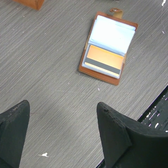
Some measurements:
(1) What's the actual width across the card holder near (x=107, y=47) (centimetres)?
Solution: ~10.0 centimetres
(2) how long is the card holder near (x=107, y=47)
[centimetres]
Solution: ~17.3 centimetres
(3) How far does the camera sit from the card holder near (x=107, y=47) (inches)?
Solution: ~14.2 inches
